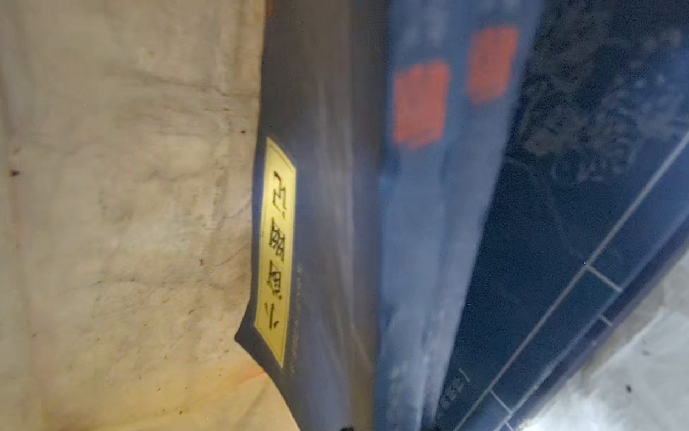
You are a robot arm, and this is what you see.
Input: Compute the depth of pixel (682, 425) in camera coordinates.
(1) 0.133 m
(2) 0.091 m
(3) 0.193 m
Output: (2)
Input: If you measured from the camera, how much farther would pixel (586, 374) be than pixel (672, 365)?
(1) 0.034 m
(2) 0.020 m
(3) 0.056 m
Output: (2)
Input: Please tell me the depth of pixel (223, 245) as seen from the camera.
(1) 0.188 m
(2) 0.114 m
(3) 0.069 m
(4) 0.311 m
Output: (1)
